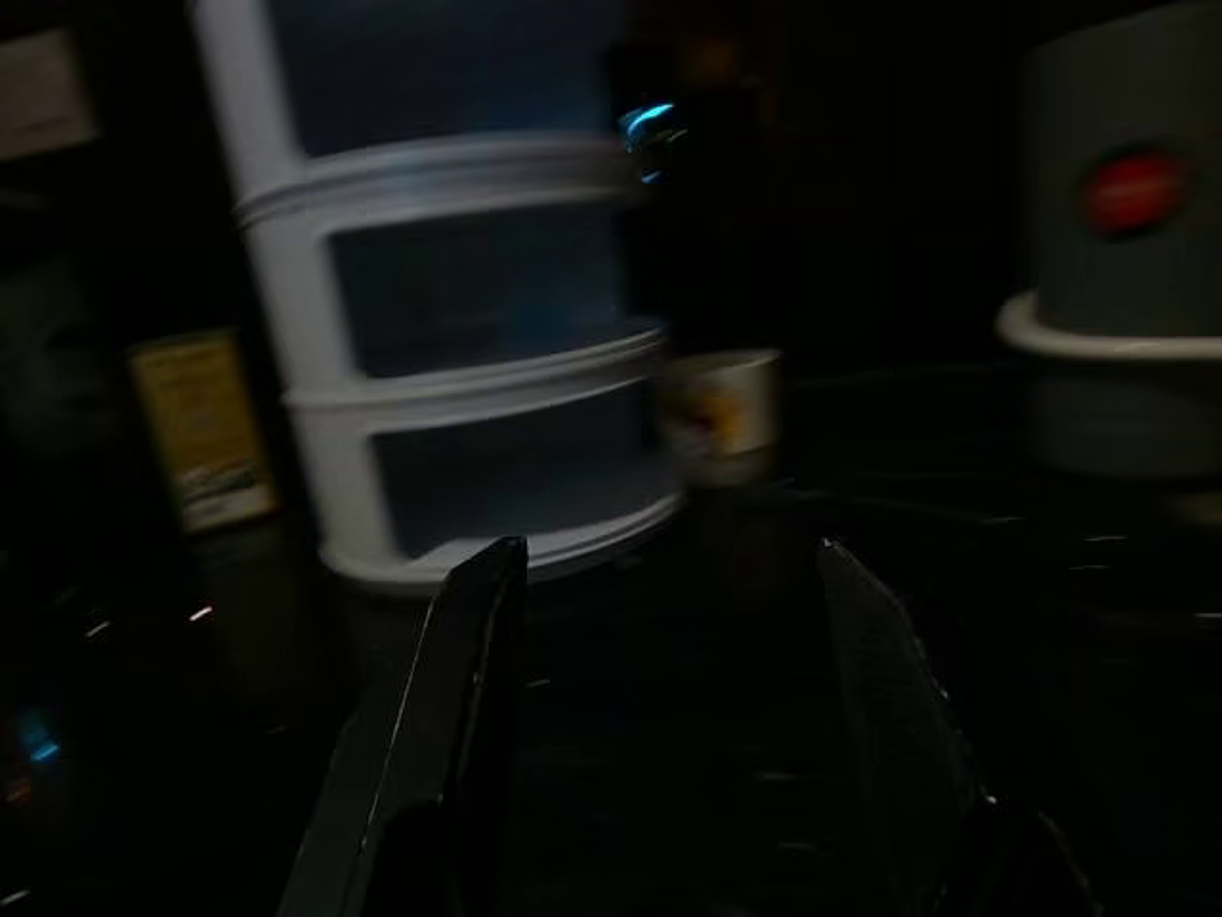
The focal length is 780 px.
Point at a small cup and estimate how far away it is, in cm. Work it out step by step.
Location: (718, 396)
Opposite edges: (663, 418), (776, 418)
Apparent size = 776 − 663 = 113 px
Actual size ≈ 7.7 cm
Depth = focal length × actual size / apparent size = 780 × 7.7 / 113 = 53.2 cm
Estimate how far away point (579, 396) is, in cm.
40.9
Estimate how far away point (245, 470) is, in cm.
60.8
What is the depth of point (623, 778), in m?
0.26
